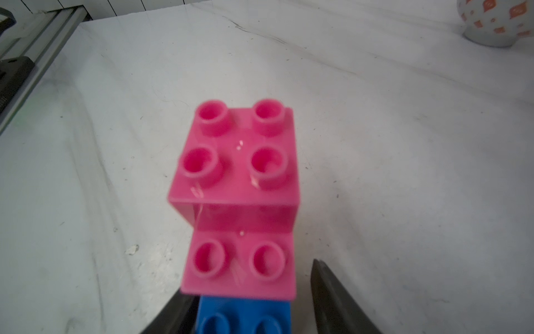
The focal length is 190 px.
distance from fingertips to the blue brick @ (227, 321): 3.9 cm
